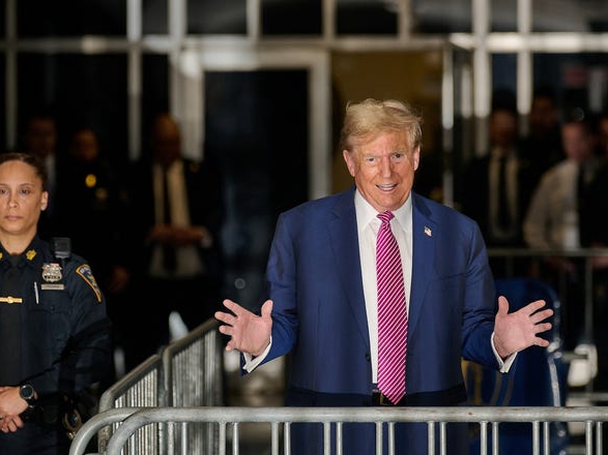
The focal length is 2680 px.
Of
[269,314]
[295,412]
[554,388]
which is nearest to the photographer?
[295,412]

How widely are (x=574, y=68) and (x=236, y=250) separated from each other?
3220mm

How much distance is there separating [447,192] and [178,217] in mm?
2643

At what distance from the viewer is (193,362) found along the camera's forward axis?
40.9 ft

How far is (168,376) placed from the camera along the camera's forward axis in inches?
439

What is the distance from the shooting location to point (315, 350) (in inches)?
396

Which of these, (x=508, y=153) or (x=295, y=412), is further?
(x=508, y=153)

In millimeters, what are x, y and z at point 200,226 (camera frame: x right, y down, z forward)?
(-813, -4, 21036)

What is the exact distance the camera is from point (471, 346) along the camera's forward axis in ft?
33.2

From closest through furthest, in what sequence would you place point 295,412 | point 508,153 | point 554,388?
point 295,412, point 554,388, point 508,153

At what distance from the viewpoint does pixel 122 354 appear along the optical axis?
21212 mm

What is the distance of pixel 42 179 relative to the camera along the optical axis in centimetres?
1122

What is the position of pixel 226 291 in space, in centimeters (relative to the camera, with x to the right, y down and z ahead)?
(-65, 54, 2258)

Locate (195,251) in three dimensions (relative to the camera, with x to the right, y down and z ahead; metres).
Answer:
(-0.84, 0.19, 20.71)

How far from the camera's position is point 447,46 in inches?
864

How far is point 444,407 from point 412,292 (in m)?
1.96

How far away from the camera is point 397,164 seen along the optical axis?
32.9 feet

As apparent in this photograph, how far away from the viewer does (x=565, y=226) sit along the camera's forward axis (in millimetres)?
21738

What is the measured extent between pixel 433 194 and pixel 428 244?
12.3m

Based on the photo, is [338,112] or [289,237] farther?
[338,112]

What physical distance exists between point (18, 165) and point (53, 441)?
46.0 inches

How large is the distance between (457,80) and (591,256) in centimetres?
254

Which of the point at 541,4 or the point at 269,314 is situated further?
the point at 541,4
